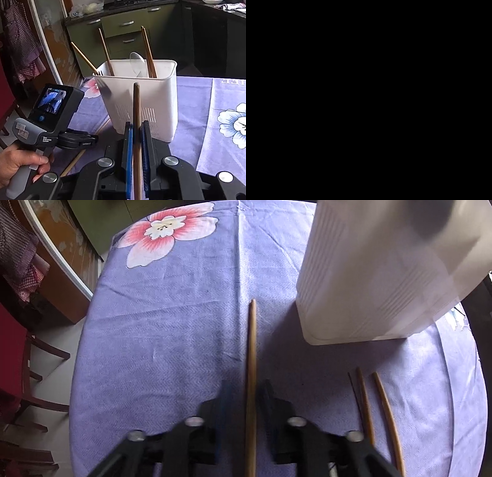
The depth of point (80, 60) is 7 feet.
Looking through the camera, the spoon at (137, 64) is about 1 foot away.
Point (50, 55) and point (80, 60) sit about 2 feet from each other.
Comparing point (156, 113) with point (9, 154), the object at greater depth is point (156, 113).
